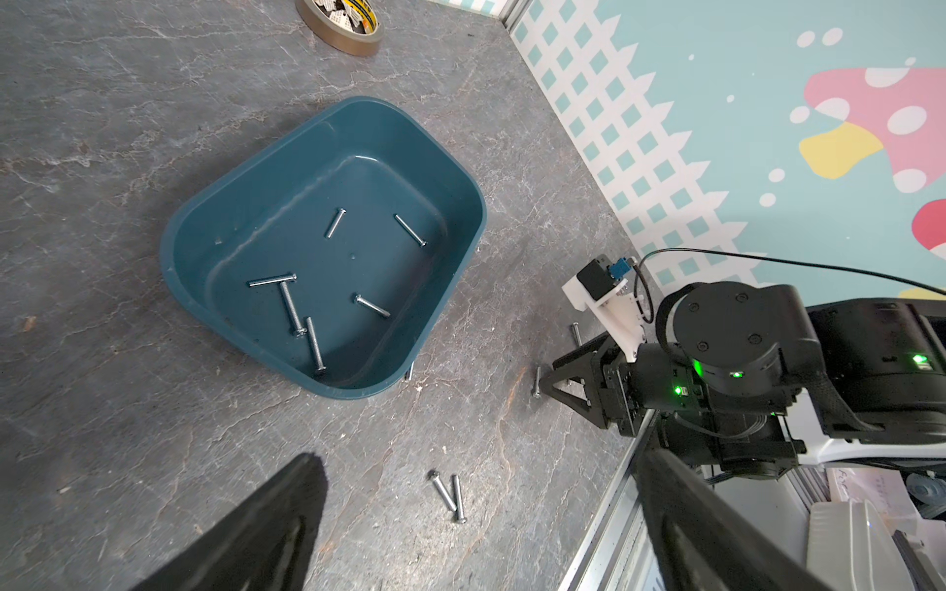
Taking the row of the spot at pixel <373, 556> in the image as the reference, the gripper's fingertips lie above it.
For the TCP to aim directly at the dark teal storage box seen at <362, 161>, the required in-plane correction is 120 mm to the left and 42 mm up.
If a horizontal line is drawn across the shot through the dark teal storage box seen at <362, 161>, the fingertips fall below it.
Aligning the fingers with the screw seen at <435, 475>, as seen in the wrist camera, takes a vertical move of 169 mm down.
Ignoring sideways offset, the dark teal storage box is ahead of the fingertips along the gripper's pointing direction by 304 mm.
